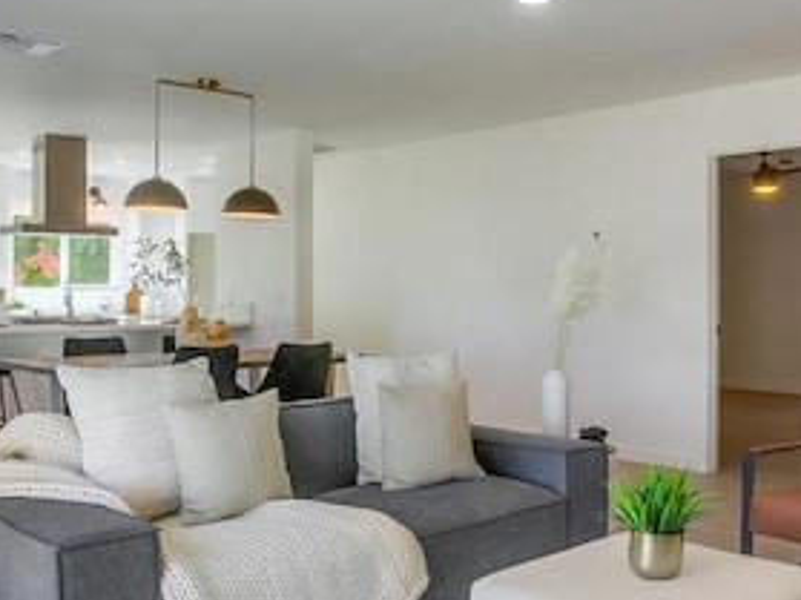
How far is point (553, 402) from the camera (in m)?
5.605
